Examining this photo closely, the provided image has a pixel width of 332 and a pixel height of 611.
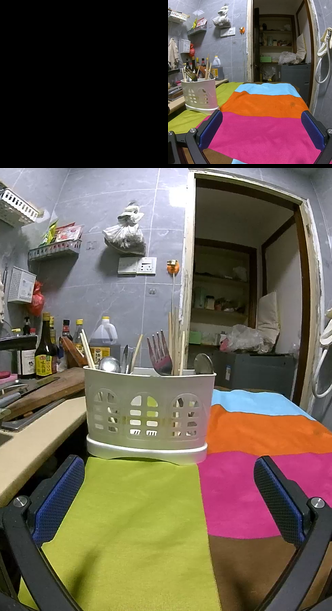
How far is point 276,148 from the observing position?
158 millimetres

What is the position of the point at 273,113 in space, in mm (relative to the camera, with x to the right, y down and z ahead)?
(80, 109, 305)

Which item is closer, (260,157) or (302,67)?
(260,157)

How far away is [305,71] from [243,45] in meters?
0.918

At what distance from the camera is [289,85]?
562 millimetres

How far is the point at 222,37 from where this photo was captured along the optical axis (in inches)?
36.11

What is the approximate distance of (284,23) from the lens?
1852 millimetres

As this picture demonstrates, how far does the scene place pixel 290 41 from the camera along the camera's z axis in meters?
1.921

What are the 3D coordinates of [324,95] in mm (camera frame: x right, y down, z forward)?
(802, 146, 774)

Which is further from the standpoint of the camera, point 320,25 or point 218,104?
point 320,25

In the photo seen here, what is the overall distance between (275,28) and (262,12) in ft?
1.758

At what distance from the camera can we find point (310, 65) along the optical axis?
1.147 metres

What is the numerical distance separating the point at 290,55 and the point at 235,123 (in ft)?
4.334

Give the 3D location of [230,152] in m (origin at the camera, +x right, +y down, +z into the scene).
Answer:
(-0.044, 0.145, 0.151)

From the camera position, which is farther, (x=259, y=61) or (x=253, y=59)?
(x=259, y=61)

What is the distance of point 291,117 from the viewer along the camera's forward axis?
0.875 ft

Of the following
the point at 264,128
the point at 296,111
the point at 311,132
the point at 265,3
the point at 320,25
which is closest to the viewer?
the point at 311,132

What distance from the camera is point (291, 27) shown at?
1.801 m

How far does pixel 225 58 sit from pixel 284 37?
165.1cm

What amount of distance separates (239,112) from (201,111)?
152 millimetres

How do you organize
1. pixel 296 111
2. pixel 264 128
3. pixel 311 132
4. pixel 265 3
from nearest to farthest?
pixel 311 132
pixel 264 128
pixel 296 111
pixel 265 3

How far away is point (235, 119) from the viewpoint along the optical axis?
0.284 m

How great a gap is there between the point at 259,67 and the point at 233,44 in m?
0.977
